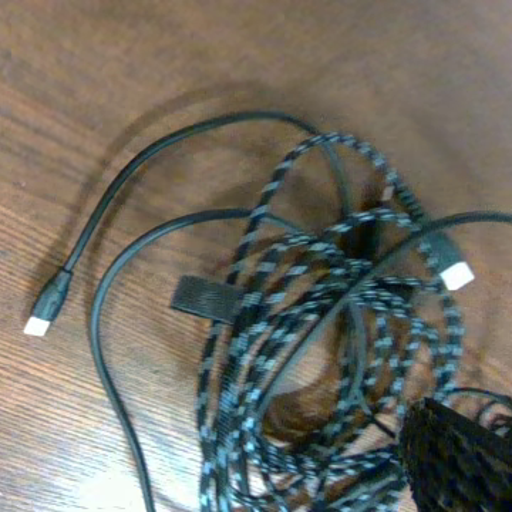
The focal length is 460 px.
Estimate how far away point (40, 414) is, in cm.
18.6
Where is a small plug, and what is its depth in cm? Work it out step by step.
Location: (53, 296)
Opposite edges: (33, 334), (65, 271)
Apparent size = sqrt((65 - 33)^2 + (334 - 271)^2) = 71 px
True size: about 2.8 cm
Distance from the camera = focal length * true size / apparent size = 460 * 2.8 / 71 = 18.1 cm
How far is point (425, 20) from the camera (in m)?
0.222
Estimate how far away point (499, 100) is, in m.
0.246
